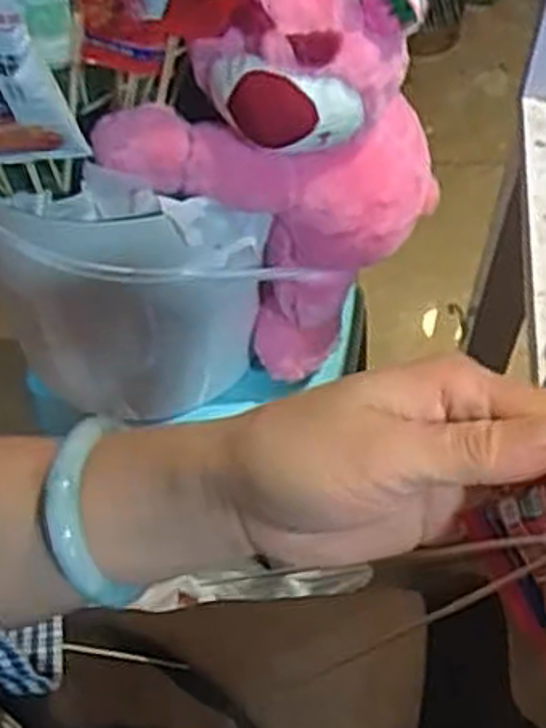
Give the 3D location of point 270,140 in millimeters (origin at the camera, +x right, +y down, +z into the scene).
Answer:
(0, -131, 579)

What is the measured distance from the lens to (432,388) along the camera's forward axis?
0.917 feet

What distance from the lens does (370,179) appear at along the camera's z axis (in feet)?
2.049

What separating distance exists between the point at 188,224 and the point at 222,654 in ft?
0.893

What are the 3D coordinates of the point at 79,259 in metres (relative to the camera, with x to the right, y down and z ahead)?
(-0.127, -0.067, 0.641)

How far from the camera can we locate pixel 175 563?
333 mm

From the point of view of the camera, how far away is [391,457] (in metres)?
0.268

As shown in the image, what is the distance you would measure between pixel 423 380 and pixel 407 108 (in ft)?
1.390

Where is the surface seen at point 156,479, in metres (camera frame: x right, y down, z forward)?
(-0.039, 0.039, 0.314)

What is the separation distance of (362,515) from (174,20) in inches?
14.53

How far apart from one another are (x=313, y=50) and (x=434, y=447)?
1.142ft

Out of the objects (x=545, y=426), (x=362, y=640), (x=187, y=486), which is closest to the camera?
(x=545, y=426)

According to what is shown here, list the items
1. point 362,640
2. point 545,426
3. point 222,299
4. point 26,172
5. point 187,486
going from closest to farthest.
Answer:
point 545,426, point 187,486, point 362,640, point 26,172, point 222,299

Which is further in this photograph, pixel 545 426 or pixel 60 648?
pixel 60 648

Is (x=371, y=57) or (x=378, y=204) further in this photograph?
(x=378, y=204)

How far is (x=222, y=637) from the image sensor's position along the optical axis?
55.9 cm

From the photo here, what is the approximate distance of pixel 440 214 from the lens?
1593 mm

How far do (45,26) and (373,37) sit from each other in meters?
0.182

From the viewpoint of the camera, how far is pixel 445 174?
1.539 metres

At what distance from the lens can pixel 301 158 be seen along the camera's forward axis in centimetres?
60.4

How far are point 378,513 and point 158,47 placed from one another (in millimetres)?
385

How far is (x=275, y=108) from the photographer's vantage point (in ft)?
1.839

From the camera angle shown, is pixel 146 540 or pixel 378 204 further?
pixel 378 204
